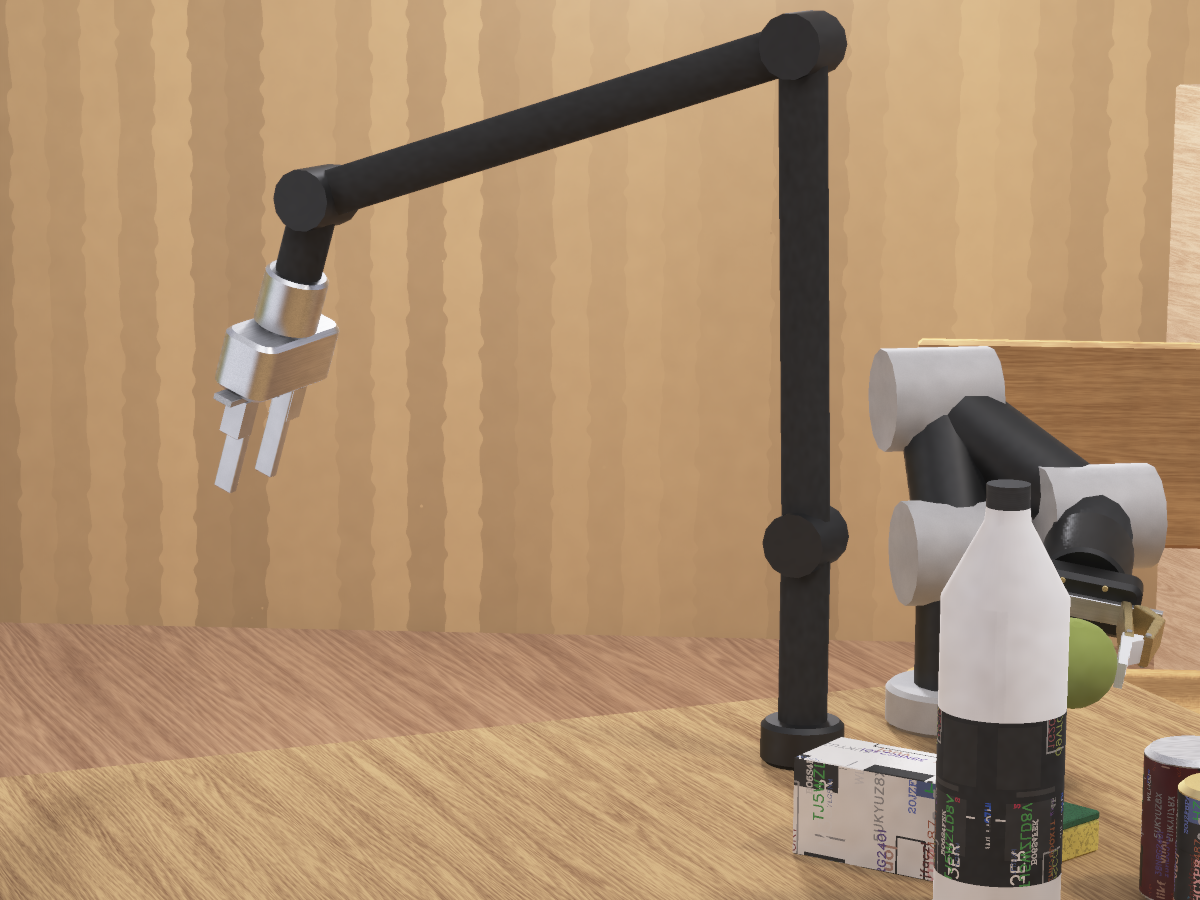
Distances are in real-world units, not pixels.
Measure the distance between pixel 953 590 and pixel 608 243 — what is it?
3681mm

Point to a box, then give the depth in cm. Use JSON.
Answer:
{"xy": [866, 806], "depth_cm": 245.0}

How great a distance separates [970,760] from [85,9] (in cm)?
393.1

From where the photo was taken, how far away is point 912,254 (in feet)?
19.349

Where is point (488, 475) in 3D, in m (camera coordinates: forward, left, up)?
(6.016, 0.199, -0.046)

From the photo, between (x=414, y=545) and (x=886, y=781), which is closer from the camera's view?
(x=886, y=781)

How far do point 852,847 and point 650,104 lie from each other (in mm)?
621

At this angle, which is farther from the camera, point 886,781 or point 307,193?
point 307,193

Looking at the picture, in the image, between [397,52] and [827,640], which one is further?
[397,52]

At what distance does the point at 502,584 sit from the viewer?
6.051 metres

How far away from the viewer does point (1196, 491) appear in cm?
391.6

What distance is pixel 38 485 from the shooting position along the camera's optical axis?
606.9 centimetres

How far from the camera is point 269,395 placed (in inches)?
112.02

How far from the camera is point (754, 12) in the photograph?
5837 mm

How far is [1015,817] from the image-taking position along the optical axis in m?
2.280

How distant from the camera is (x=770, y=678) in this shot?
5.759 m

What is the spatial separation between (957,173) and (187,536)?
1522 millimetres

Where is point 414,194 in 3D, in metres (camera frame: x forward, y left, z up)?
(5.931, 0.327, 0.450)
